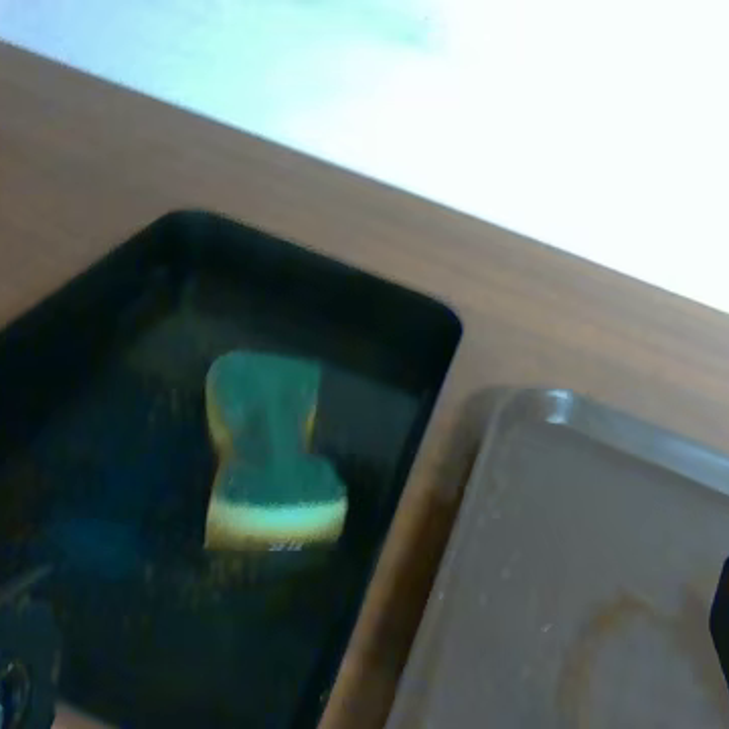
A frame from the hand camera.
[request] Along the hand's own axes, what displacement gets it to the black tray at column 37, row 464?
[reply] Left by 15.5 centimeters, down by 9.0 centimeters and forward by 16.3 centimeters.
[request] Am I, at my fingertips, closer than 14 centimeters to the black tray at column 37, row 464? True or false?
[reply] False.
